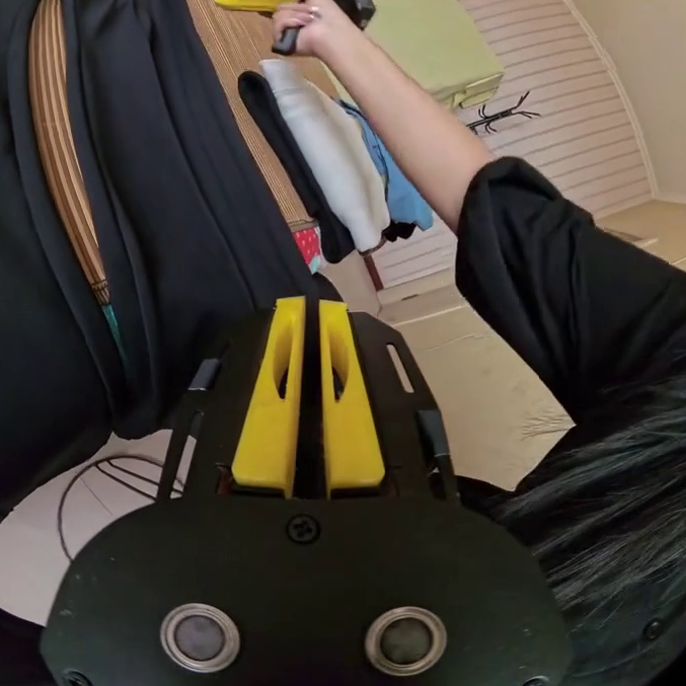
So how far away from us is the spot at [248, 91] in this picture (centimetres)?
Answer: 30.5 centimetres
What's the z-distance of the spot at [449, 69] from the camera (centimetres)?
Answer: 119.6 centimetres
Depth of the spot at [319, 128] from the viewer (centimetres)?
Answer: 35.6 centimetres
